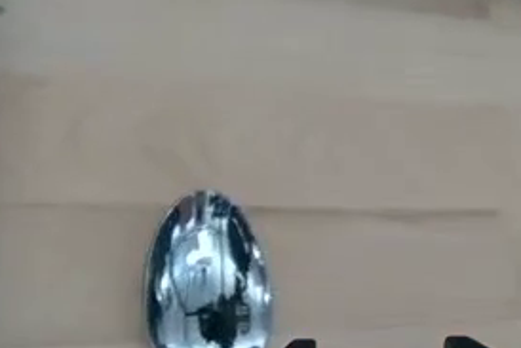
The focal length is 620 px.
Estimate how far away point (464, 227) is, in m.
0.259
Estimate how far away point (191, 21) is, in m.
0.242
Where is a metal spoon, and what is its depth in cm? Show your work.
Location: (206, 269)
Endpoints: (145, 300), (270, 300)
Size in the image = 270 - 145 = 125 px
Actual size ≈ 4.2 cm
Depth = focal length · actual size / size in the image = 620 · 4.2 / 125 = 20.8 cm
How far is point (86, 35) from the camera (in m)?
0.225
